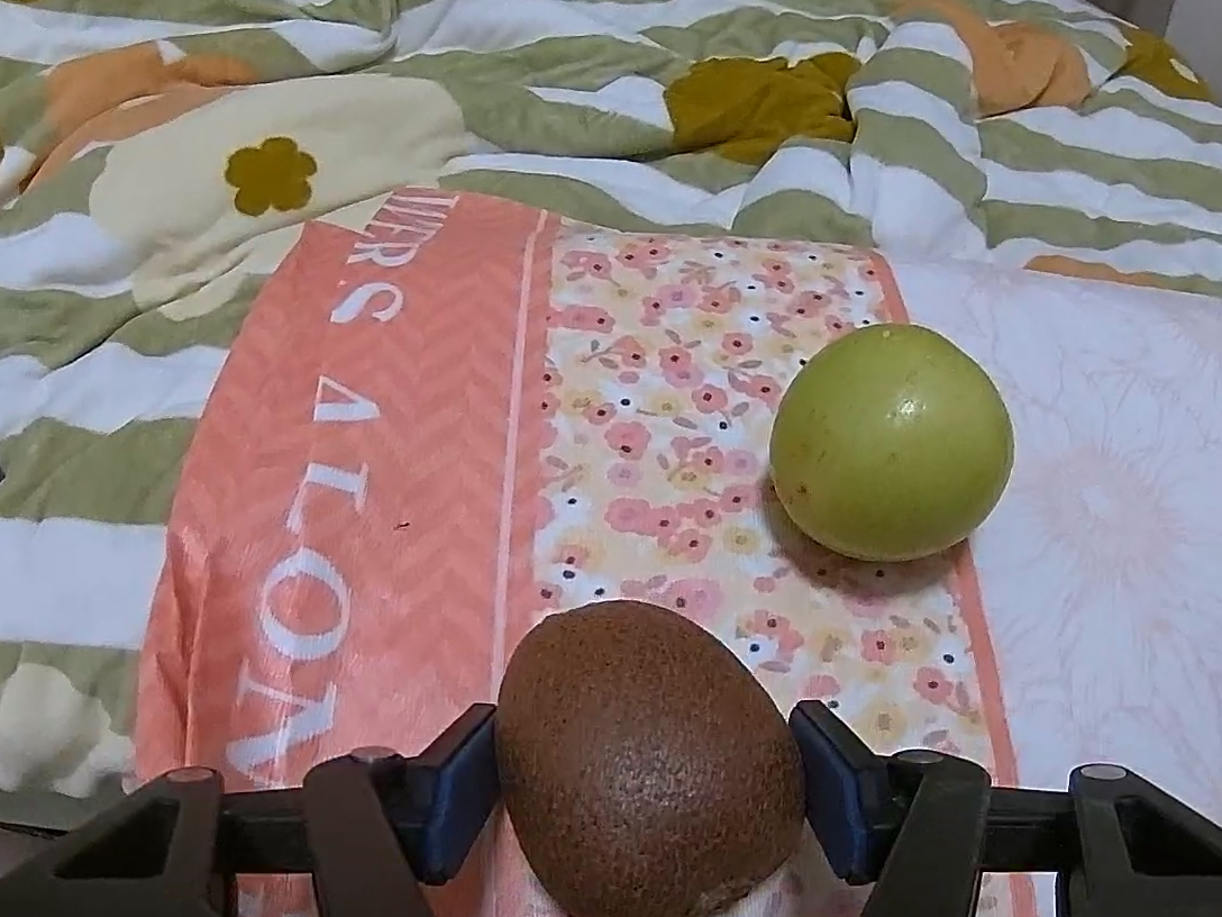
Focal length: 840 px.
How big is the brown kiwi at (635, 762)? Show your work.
Physical size ≈ 4.7 cm
Endpoints: (514, 823), (768, 696)
Apparent size = sqrt((768 - 514)^2 + (823 - 696)^2) = 284 px
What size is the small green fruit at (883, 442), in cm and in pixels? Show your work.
Physical size ≈ 5.2 cm
Endpoints: (798, 374), (981, 520)
Apparent size = sqrt((981 - 798)^2 + (520 - 374)^2) = 234 px
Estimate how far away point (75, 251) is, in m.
0.46
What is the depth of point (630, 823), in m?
0.12
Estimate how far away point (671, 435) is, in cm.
21.1
